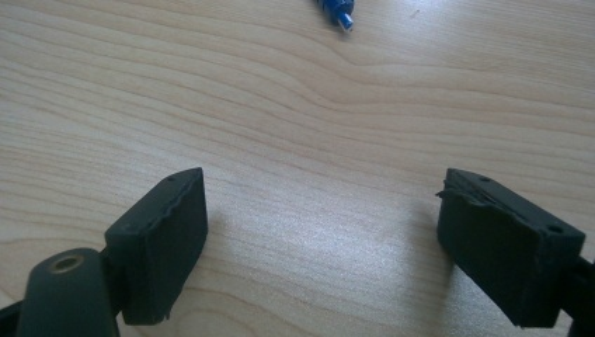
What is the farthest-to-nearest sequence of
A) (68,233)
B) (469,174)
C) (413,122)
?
(413,122), (68,233), (469,174)

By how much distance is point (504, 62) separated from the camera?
14.2cm

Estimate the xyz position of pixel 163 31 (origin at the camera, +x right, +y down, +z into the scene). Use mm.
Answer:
(-67, -69, 152)

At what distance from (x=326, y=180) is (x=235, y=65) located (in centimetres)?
7.1

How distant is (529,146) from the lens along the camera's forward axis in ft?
0.394

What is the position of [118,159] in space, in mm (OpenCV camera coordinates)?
(-69, -3, 117)

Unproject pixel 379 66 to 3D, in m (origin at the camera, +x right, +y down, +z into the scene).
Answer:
(0.038, -0.047, 0.141)

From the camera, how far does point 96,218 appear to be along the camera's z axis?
105mm

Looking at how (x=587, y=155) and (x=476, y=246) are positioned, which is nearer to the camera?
(x=476, y=246)

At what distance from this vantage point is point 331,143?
0.121 metres

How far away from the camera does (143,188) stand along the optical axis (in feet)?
0.364

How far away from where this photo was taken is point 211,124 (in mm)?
125

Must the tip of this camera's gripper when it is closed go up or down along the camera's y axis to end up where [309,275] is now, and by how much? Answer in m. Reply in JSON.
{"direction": "down", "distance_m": 0.028}

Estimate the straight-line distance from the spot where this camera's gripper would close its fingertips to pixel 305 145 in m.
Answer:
0.018

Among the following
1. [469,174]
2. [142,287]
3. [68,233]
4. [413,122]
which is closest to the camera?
[142,287]

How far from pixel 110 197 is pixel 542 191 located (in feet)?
0.516

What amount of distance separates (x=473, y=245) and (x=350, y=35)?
0.115m

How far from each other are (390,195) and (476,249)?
3.9 centimetres

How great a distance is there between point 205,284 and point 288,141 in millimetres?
59

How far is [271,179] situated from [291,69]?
56 mm

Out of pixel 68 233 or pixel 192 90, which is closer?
pixel 68 233

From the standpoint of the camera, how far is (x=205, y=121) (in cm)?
12.5

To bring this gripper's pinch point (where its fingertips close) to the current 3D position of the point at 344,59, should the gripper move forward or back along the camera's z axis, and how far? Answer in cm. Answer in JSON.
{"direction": "forward", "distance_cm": 3.0}

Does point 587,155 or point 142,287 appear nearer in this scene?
point 142,287

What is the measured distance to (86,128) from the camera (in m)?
0.123

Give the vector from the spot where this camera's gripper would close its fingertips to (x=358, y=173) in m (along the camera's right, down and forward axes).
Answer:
(0.014, -0.005, 0.002)

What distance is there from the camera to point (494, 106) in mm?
130
